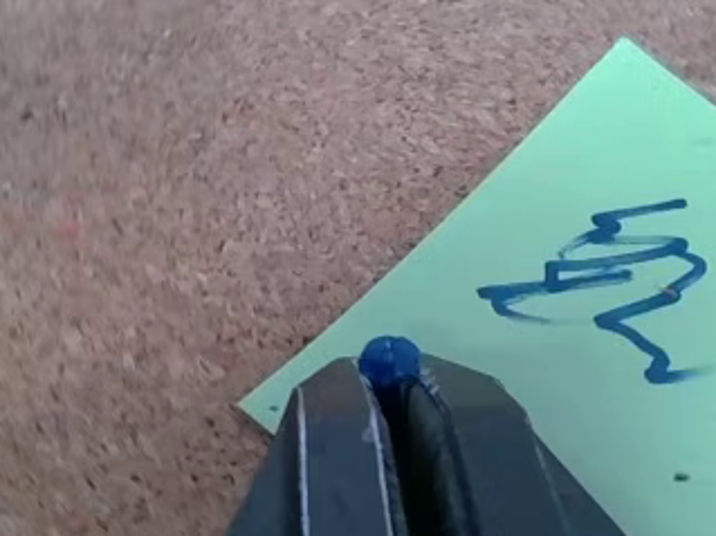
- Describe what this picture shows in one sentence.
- A dark gripper holds a small round blue object in front of a green sheet of paper with a dark blue scribble, lying on a speckled brown cork-like surface.
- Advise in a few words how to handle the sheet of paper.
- Lift gently by an edge
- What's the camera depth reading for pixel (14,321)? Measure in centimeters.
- about 11.6cm
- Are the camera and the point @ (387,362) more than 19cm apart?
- no
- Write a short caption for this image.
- Gripper over scribbled green paper
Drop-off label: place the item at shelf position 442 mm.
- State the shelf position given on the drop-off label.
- The shelf position is 442 mm.
